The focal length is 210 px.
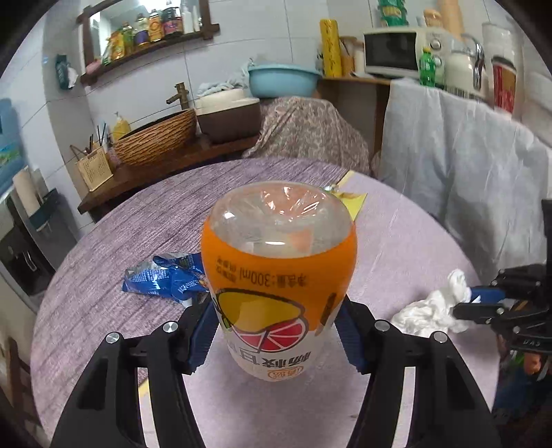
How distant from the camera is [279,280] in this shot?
0.062 meters

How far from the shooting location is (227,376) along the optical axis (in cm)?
15.7

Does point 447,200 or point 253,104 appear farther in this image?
point 253,104

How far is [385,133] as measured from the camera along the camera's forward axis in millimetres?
667

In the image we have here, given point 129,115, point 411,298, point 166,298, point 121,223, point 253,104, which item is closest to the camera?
point 411,298

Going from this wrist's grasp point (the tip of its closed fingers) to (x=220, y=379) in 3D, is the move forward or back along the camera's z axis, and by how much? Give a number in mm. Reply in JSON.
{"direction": "forward", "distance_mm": 24}

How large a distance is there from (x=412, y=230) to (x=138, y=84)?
1.253 metres

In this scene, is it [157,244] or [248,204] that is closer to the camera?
[248,204]

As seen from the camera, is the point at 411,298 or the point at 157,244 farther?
the point at 157,244

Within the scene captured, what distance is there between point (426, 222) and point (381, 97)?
2.881ft

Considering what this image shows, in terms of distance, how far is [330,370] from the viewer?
0.505 feet

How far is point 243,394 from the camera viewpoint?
14.3cm

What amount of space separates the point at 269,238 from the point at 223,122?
2.248 feet

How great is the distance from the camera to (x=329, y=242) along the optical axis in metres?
0.067

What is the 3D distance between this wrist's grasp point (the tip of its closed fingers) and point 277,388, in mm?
103

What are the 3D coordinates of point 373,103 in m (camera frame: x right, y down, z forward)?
(0.503, -0.672, 0.877)

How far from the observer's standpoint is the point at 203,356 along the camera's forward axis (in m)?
0.077

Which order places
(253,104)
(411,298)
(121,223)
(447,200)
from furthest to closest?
(253,104) > (447,200) > (121,223) > (411,298)

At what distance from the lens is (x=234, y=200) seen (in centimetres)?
8.2

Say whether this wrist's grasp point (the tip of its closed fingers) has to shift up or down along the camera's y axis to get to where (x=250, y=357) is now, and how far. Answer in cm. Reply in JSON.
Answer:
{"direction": "down", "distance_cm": 2.7}

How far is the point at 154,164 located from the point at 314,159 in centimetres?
62.9

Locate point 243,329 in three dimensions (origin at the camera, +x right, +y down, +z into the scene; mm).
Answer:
(-14, 40, 79)

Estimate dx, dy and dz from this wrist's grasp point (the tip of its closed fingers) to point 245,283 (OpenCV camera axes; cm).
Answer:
(-1.0, -1.8, -6.5)

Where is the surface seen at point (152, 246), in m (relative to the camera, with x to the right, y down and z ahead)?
(-0.203, 0.025, 0.302)

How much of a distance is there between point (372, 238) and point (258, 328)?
9.46 inches

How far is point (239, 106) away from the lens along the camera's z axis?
1.961ft
